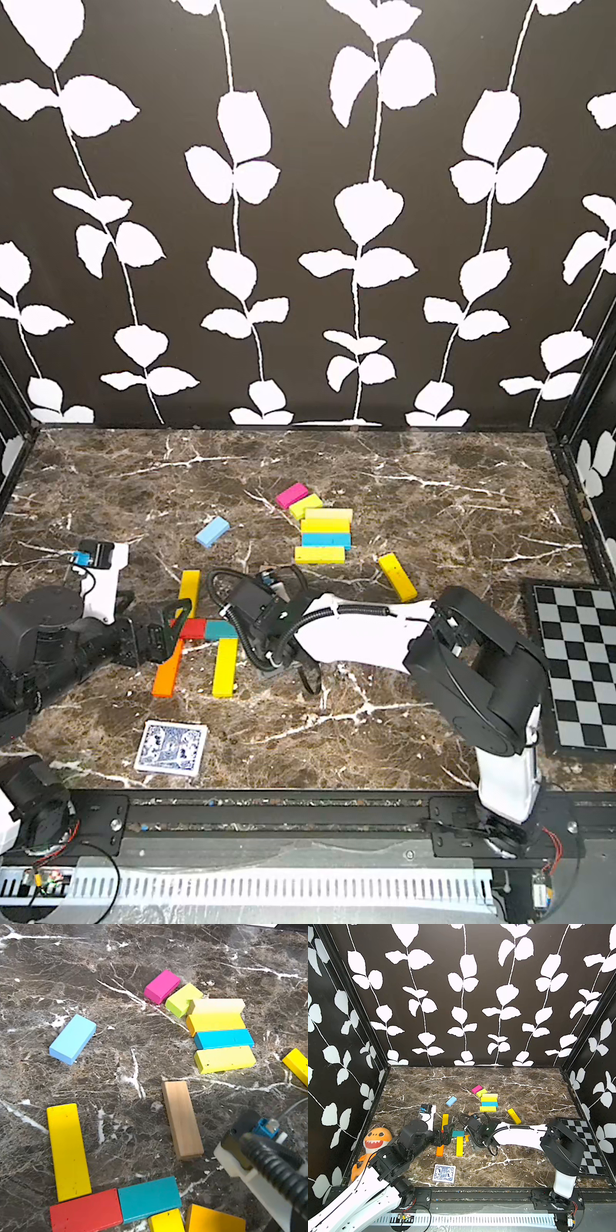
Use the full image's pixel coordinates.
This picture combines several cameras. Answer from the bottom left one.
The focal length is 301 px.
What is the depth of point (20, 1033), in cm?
36.0
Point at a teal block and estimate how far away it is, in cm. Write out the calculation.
Position in the image: (149, 1197)
Opposite edges: (120, 1207), (178, 1192)
Apparent size = √((178 - 120)² + (1207 - 1192)²) = 60 px
Physical size ≈ 5.9 cm
Depth = focal length × physical size / apparent size = 301 × 5.9 / 60 = 29.6 cm
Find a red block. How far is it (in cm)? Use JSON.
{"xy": [84, 1215], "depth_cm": 27.0}
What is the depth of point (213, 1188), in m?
0.337
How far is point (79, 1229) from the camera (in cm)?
26.4
